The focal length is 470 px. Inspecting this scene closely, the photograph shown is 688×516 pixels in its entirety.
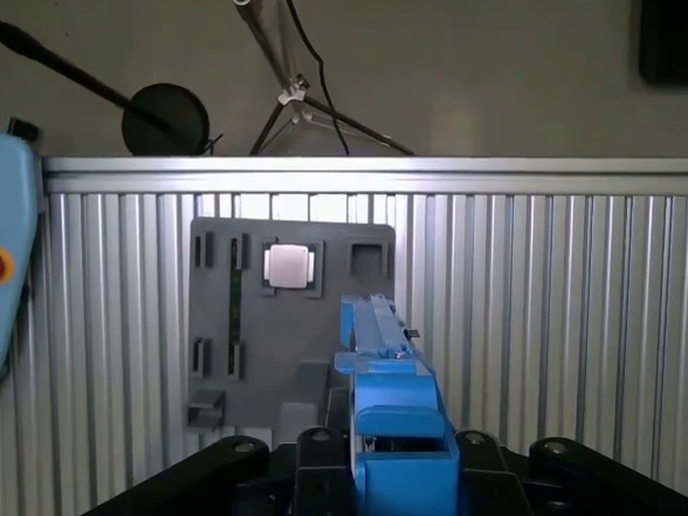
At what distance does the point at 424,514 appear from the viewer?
0.326ft

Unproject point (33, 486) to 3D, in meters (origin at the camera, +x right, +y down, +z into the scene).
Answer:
(-0.328, 0.241, 0.478)

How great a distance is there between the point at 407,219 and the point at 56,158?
364 mm

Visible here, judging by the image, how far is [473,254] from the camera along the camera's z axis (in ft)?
1.55

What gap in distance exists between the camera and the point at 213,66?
1268 millimetres

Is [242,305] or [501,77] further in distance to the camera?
[501,77]

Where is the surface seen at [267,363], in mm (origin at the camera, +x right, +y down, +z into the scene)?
(-77, 106, 467)

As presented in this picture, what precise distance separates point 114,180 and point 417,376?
44.6 cm

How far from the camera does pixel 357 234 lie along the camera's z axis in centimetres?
46.3

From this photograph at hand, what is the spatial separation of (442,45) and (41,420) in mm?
1239

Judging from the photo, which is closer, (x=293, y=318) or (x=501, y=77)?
(x=293, y=318)

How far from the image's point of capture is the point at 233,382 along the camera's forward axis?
0.47 m

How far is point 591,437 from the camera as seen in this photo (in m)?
0.47

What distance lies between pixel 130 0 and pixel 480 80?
987mm

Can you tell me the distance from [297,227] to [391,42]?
99.3cm

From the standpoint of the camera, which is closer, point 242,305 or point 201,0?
point 242,305

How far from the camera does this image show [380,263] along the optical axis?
1.515 feet

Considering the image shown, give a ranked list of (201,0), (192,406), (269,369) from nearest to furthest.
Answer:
(192,406) < (269,369) < (201,0)

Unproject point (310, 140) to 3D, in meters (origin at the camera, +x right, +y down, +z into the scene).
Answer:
(-0.088, -0.310, 1.229)

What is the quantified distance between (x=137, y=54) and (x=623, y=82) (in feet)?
4.38

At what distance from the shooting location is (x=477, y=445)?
0.367 ft

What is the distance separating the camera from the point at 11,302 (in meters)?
0.44

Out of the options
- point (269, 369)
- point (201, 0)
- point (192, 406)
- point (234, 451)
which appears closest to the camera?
point (234, 451)
